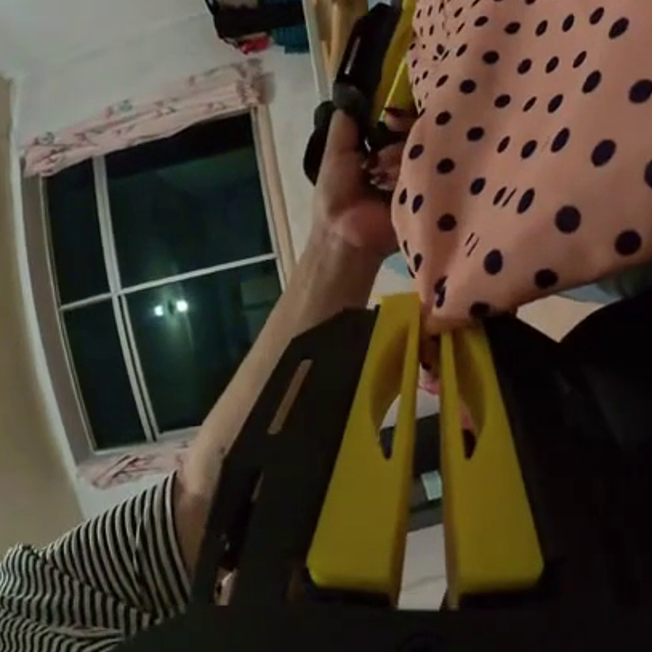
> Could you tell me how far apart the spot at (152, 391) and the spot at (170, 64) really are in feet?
9.6 feet
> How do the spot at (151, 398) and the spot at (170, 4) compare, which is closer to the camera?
the spot at (170, 4)
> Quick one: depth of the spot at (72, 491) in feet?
13.0 feet
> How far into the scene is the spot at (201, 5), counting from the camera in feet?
10.7 feet
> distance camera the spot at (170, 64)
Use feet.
11.4 feet
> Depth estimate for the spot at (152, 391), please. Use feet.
13.7 feet
